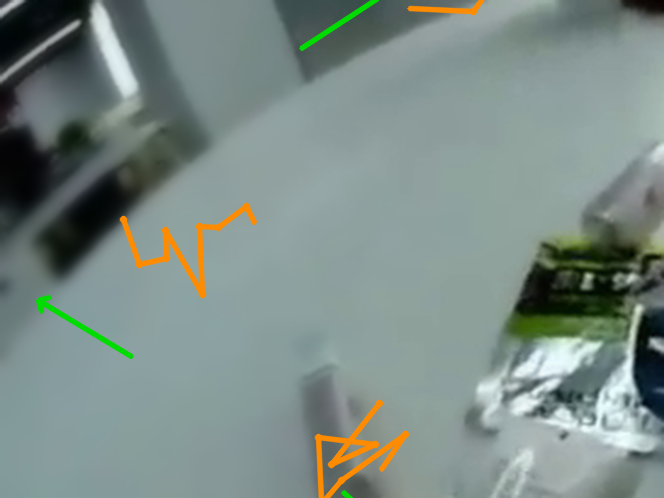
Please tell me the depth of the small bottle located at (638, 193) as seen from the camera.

Approx. 30.3cm.

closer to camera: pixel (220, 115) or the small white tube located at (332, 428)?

The small white tube located at (332, 428).

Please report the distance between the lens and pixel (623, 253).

Approx. 29.1cm.

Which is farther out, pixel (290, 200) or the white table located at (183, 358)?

Pixel (290, 200).

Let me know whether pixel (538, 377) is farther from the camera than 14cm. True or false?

True.

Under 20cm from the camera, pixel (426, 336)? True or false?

False.

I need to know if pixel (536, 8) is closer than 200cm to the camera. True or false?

True.

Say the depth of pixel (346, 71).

Approx. 115.5cm.

